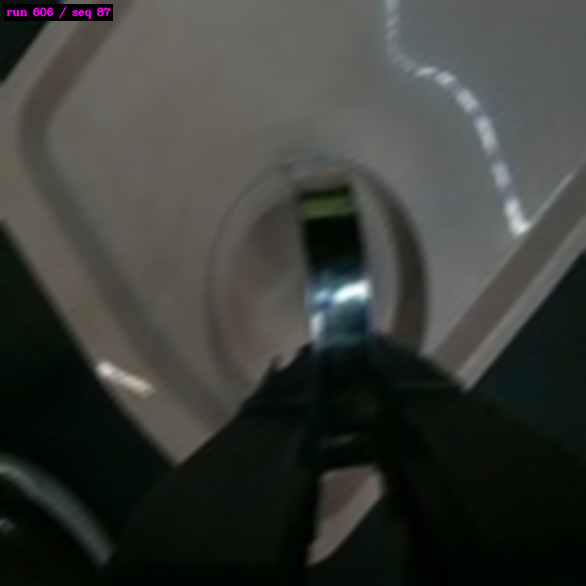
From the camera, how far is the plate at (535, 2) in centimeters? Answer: 21.8 cm.
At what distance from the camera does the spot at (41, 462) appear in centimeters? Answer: 21.8 cm.
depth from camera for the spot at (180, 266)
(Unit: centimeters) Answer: 21.3 cm.
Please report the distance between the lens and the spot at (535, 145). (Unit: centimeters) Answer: 22.2 cm.
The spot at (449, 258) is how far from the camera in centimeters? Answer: 22.1 cm.
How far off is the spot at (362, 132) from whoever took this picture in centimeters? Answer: 21.6 cm.
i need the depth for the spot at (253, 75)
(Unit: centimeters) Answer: 21.2 cm.
